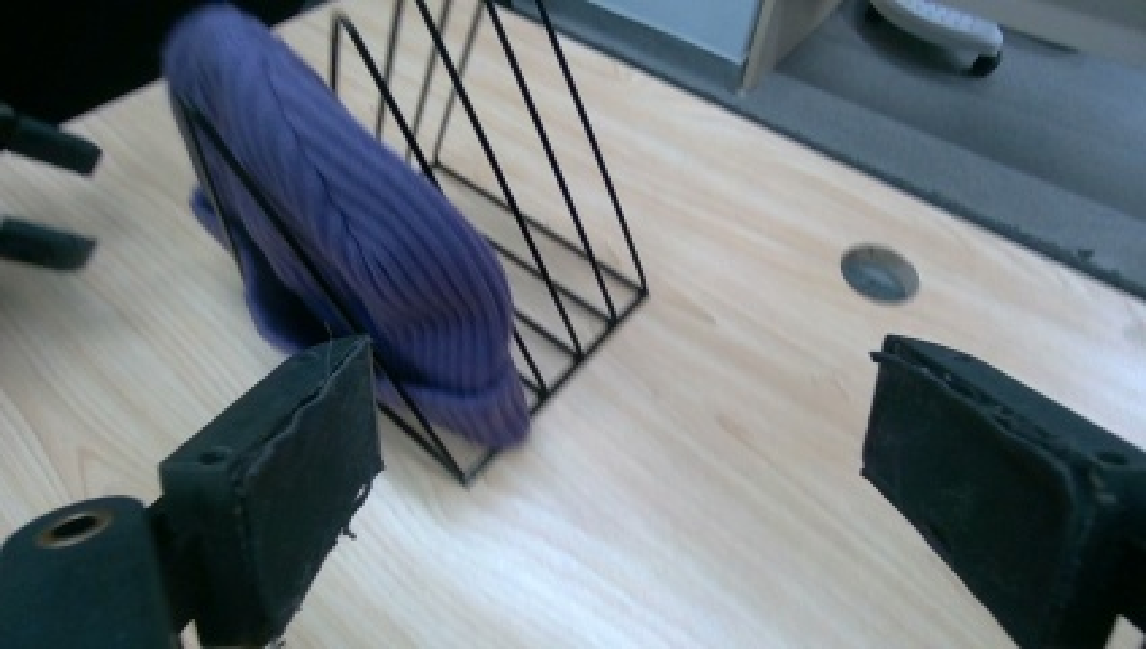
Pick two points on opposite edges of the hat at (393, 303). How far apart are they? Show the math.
Real span ≈ 20.0 cm
Edges: (168, 89), (528, 432)
Span in pixels = √((528 − 168)² + (432 − 89)²) = 497 px
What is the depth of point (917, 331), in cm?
35.2
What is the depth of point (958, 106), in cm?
144.9
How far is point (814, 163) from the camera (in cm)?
43.8
